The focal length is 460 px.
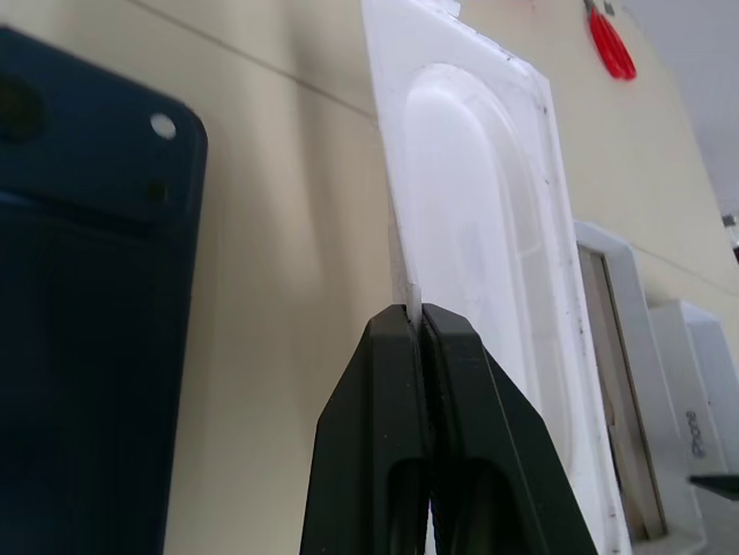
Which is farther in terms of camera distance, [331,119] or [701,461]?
[701,461]

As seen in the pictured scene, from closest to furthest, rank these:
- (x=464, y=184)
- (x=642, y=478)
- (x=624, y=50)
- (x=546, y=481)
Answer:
(x=546, y=481), (x=464, y=184), (x=642, y=478), (x=624, y=50)

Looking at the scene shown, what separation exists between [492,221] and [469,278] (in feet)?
0.082

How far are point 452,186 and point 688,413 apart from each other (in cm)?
25.8

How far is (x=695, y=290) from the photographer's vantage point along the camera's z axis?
1.572 feet

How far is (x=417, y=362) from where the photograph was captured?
72 millimetres

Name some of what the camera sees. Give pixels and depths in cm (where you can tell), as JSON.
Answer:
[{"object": "insert", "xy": [485, 230], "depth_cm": 14.9}, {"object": "phone", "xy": [82, 347]}]

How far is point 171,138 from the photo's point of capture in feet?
0.443

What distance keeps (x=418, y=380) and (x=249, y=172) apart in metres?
0.116

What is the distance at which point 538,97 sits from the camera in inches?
6.89

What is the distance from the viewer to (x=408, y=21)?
14.6cm

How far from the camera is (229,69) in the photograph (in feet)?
0.550

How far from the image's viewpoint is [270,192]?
0.528ft

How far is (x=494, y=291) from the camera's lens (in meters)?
0.144

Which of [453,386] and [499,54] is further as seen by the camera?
[499,54]

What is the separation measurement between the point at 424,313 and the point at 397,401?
0.028m

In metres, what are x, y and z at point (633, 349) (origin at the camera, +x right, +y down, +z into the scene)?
(0.171, 0.046, 0.293)

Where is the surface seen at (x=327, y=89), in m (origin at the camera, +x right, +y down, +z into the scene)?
(-0.017, -0.079, 0.188)
